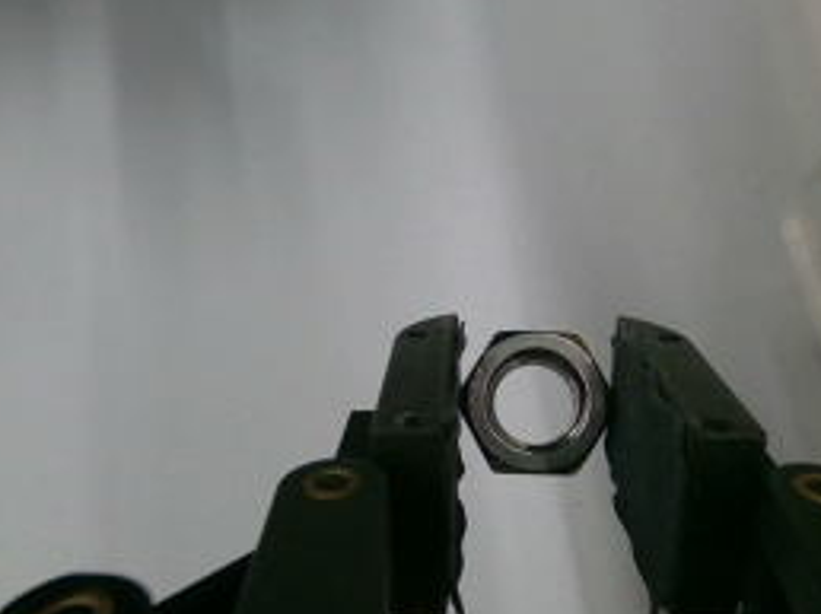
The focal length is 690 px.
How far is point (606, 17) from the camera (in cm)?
22.6
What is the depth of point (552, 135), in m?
0.216
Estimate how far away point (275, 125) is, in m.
0.227
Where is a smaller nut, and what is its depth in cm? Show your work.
Position in the image: (555, 351)
Edges: (534, 332), (534, 472)
Size in the image = 472 − 332 = 140 px
Real size ≈ 1.8 cm
Distance = focal length × real size ÷ size in the image = 690 × 1.8 ÷ 140 = 8.9 cm
